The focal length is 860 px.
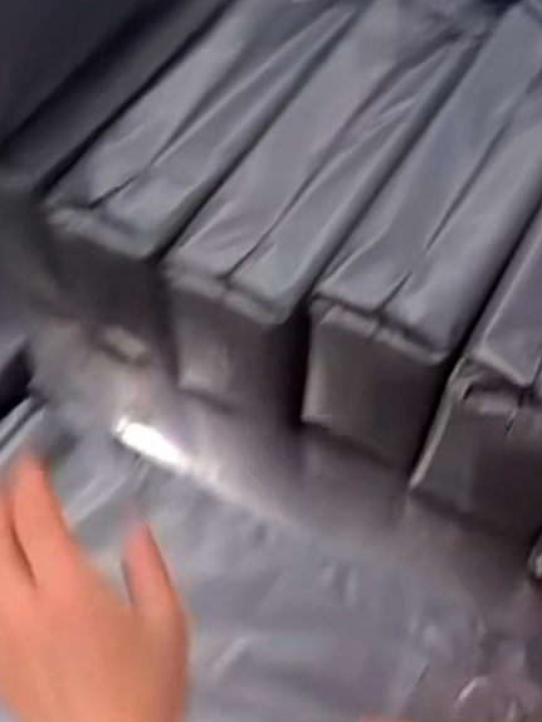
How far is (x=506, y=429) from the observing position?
46.0 cm

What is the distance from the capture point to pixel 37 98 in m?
0.574

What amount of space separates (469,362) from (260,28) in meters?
0.313

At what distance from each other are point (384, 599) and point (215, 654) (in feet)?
0.349

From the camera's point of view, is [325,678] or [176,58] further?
[176,58]

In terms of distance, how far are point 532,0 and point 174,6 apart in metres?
0.255

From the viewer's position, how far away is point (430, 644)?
491 millimetres

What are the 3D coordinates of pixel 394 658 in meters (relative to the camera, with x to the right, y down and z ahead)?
(0.073, 0.175, 0.491)

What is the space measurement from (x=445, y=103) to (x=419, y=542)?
0.295 m

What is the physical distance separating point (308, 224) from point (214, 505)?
0.604 feet

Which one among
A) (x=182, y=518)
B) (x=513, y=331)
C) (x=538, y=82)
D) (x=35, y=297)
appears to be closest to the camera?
(x=513, y=331)

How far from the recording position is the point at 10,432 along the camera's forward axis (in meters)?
0.546

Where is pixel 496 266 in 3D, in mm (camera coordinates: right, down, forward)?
(132, -55, 515)

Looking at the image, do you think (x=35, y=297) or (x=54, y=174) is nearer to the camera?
(x=54, y=174)

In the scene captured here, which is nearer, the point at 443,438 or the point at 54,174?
the point at 443,438

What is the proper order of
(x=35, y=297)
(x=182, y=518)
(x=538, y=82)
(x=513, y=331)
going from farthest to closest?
(x=35, y=297), (x=538, y=82), (x=182, y=518), (x=513, y=331)

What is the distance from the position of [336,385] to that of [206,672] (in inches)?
8.05

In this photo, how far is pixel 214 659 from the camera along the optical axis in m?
0.486

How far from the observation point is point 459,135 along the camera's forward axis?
0.567 m

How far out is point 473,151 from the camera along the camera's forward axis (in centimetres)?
55.5

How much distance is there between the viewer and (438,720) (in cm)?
47.4

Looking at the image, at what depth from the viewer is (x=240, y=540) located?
1.739 ft

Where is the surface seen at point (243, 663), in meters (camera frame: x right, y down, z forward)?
(-0.016, 0.177, 0.487)
